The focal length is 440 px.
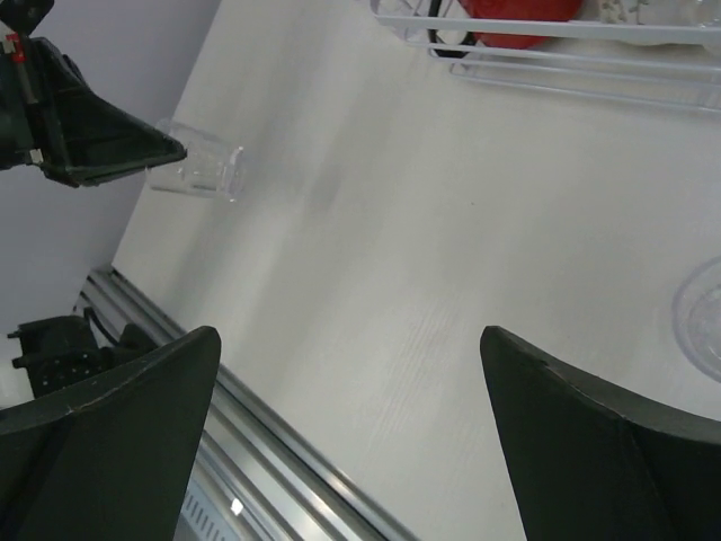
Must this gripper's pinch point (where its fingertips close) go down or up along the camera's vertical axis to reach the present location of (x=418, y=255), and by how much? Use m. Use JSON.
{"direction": "up", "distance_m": 0.036}

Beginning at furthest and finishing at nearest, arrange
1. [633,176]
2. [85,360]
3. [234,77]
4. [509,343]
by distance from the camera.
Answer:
[234,77], [85,360], [633,176], [509,343]

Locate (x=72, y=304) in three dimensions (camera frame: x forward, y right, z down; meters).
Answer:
(0.771, -0.508, 0.054)

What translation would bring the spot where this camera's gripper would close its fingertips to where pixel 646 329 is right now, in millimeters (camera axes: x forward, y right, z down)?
(121, 180, 14)

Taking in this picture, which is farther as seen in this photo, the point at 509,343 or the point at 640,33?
the point at 640,33

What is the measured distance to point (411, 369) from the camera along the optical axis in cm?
35.9

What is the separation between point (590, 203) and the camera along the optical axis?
305mm

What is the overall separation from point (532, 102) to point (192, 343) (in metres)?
0.330

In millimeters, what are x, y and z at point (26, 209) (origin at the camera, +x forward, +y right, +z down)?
(677, -519, -101)

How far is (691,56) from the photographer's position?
0.287m

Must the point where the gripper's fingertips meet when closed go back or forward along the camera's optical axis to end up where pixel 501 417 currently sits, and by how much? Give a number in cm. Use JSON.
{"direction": "back", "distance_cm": 1.9}

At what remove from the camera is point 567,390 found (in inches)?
3.59

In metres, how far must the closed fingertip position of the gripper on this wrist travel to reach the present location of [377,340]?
0.239

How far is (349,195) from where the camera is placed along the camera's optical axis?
44.5cm

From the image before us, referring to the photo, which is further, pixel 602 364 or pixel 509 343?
pixel 602 364

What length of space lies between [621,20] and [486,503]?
1.086 ft

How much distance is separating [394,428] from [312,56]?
1.434 ft

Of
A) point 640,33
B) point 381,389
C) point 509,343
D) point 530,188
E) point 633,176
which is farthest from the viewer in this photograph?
point 381,389

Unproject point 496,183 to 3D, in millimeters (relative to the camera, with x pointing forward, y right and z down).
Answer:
(352, 109, -73)

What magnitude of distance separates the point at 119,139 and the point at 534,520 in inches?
14.30

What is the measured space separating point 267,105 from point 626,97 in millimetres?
416

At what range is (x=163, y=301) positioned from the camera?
609 millimetres

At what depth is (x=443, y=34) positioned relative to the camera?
419 mm

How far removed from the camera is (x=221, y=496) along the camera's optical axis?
452mm

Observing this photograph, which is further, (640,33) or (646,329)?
(646,329)

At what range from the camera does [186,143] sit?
0.365 meters

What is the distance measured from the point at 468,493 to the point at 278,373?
0.216 metres
